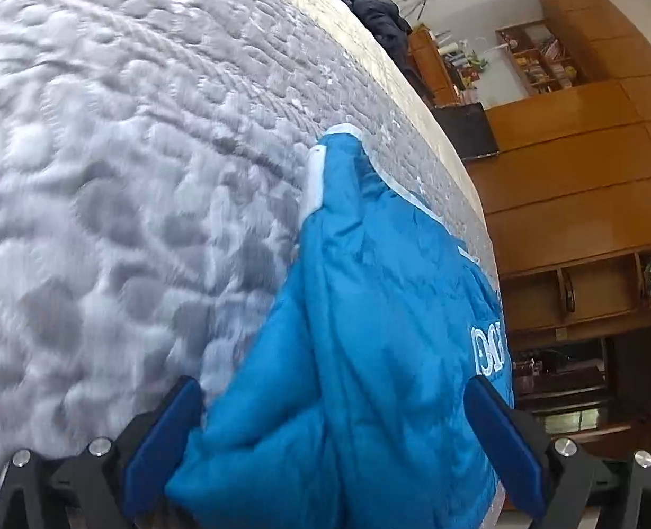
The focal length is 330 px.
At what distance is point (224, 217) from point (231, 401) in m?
0.08

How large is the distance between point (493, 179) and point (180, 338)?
2.01 m

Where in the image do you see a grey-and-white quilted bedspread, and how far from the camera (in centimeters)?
(65,208), 8.3 centimeters

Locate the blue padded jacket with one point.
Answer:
(362, 367)

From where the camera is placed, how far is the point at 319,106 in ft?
0.75

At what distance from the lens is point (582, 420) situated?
8.443 feet

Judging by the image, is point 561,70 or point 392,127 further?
point 561,70

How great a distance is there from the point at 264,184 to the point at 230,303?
0.07 metres

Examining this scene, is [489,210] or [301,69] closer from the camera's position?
[301,69]

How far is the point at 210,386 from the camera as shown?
0.11m

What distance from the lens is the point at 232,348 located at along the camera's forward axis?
0.415 feet

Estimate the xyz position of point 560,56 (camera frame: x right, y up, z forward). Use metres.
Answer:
(2.022, 1.893, 1.842)

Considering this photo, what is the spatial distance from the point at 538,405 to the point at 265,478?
4526 millimetres

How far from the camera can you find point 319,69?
0.801 feet

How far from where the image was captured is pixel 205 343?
11.7 cm

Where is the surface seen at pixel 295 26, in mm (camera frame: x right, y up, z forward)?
(-27, 212, 230)

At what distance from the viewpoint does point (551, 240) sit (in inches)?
57.28

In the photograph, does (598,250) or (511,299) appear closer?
(598,250)

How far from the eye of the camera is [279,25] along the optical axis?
8.26 inches
